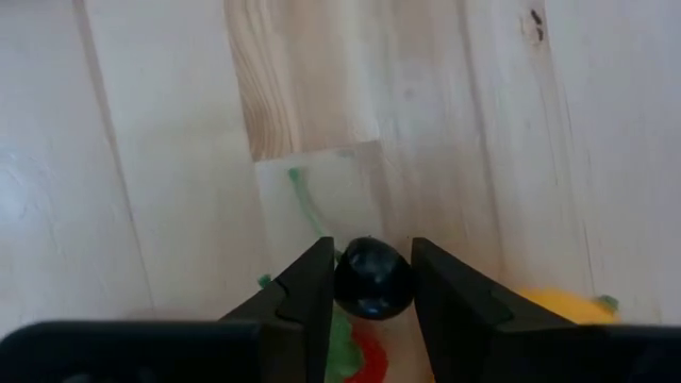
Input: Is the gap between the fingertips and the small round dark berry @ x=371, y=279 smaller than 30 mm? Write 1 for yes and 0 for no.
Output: 1
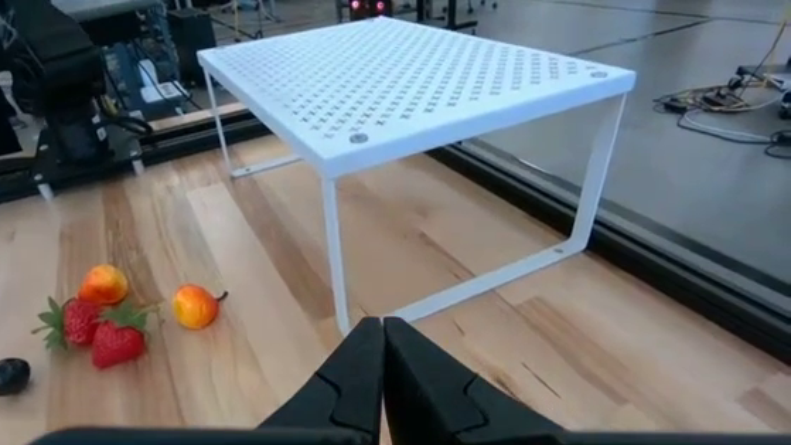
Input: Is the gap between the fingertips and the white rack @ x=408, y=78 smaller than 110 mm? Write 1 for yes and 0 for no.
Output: 0
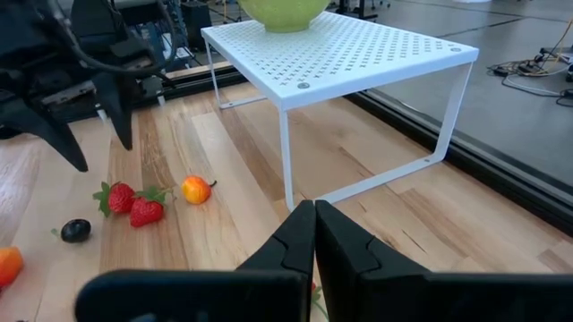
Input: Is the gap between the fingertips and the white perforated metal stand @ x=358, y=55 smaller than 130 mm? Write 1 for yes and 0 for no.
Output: 0
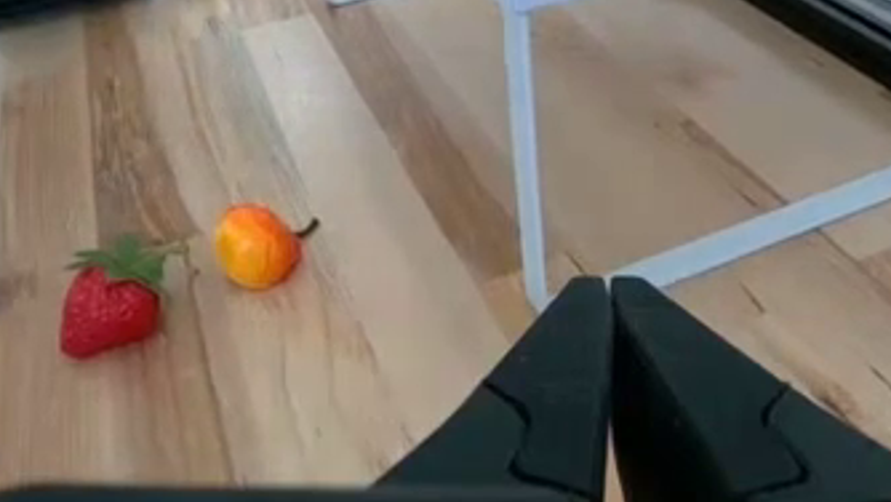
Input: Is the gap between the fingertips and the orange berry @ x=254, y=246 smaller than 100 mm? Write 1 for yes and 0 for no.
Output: 0
